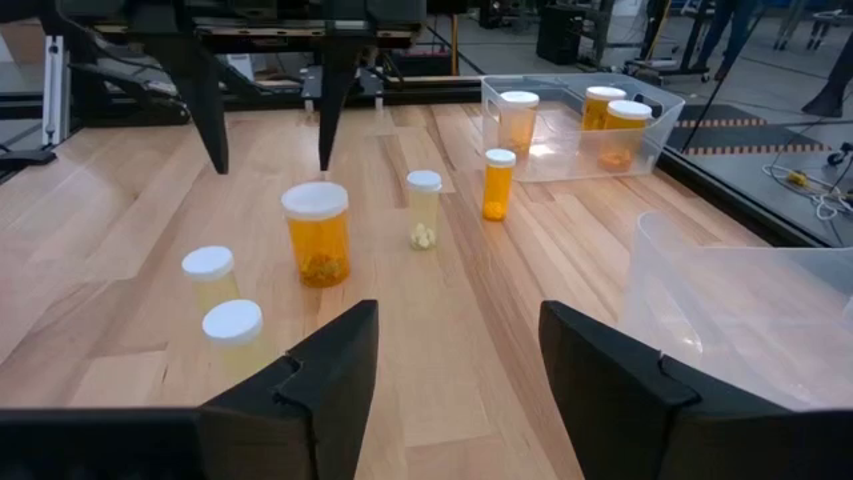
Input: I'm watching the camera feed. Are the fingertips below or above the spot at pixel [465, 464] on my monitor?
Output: In the shot, the fingertips are above the spot at pixel [465, 464].
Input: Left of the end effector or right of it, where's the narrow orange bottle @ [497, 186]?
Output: Confirmed: right.
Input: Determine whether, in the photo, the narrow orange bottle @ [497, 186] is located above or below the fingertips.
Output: The narrow orange bottle @ [497, 186] appears above the fingertips in the photo.
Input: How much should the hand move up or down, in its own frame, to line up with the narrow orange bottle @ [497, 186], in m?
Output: It's 0.034 metres down.
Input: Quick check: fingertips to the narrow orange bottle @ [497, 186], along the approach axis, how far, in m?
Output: Around 0.288 metres to go.
